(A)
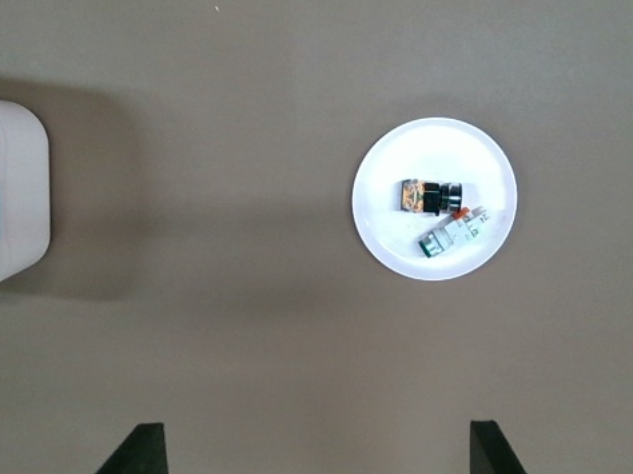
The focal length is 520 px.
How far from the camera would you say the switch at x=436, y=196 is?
568 mm
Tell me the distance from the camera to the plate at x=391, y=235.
598 mm
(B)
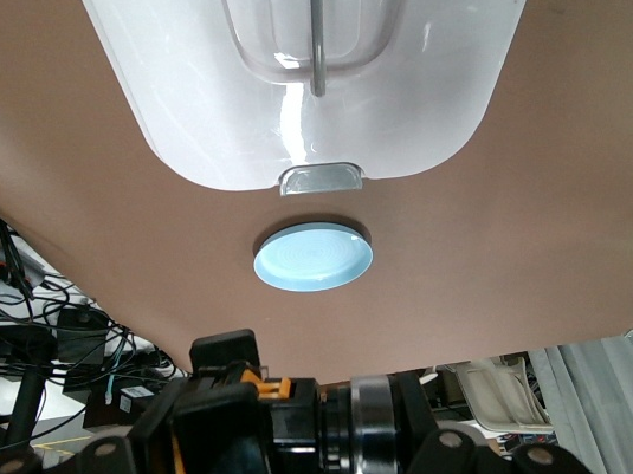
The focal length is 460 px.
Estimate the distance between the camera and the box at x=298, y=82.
274 mm
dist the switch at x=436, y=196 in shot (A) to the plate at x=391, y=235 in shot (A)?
69 mm
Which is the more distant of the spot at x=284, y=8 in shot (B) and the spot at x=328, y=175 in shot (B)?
The spot at x=328, y=175 in shot (B)
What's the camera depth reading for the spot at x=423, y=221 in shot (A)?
590 mm
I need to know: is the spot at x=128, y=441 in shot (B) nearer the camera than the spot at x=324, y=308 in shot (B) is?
Yes
